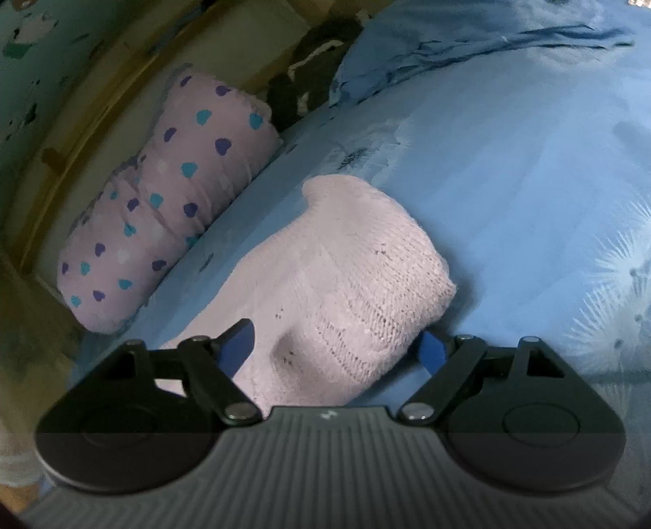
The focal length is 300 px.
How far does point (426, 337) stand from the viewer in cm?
11.0

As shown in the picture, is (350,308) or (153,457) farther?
(350,308)

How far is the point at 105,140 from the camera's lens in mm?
1010

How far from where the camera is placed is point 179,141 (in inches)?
25.90

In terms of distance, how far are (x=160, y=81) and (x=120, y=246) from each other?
2.637ft

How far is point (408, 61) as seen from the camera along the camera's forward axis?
17.29 inches

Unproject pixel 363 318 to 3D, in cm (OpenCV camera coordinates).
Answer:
(1.5, 2.9, 12.6)

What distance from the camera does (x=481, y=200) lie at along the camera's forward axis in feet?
0.553

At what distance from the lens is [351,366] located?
12.3cm

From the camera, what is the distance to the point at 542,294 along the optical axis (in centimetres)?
10.5

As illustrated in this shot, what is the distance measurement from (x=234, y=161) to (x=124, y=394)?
731mm

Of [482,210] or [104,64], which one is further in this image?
[104,64]

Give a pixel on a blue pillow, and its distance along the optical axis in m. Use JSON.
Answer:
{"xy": [467, 41], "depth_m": 0.319}

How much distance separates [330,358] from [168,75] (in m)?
1.372

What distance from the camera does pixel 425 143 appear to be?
0.263 metres

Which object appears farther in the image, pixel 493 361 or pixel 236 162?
pixel 236 162

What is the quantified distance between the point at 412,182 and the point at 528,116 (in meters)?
0.113

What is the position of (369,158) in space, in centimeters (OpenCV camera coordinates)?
(4.4, -10.1, 32.1)
